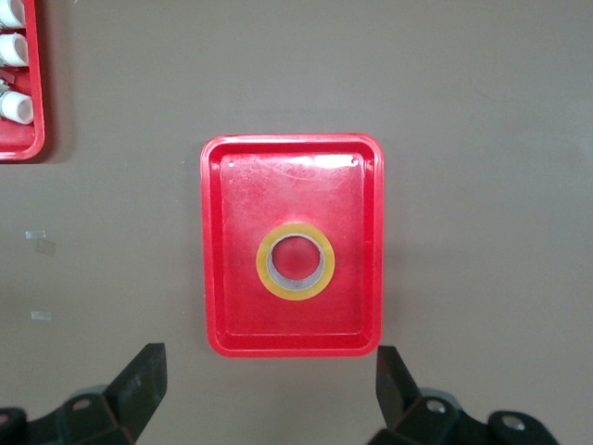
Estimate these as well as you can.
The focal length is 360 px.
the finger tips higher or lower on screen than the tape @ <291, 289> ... lower
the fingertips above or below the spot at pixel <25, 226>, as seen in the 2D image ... below
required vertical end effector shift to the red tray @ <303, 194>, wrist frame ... up by 60 mm
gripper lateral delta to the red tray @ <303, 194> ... right by 21 mm
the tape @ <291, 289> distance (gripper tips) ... 353 mm
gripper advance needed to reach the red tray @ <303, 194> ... 393 mm
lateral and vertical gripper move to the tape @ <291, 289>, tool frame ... right by 3 mm; down by 75 mm
